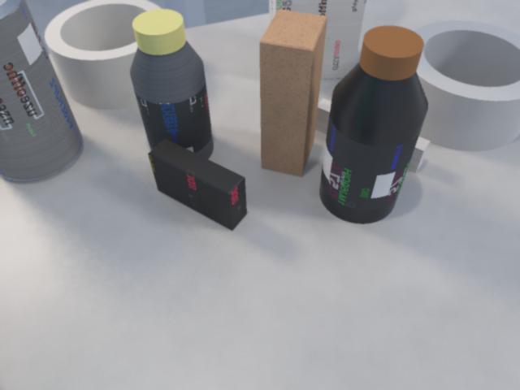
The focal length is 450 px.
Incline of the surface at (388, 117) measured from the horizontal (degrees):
60
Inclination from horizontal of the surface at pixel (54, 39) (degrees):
0
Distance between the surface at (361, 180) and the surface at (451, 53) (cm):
19
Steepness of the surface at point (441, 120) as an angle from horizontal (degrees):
90
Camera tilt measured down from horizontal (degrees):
50
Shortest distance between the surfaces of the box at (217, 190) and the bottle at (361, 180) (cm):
5
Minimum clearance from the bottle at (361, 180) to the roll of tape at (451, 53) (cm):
5
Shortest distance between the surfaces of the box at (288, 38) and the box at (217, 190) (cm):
4
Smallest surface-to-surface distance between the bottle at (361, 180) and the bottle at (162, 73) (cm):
9
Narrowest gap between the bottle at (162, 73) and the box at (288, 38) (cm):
4
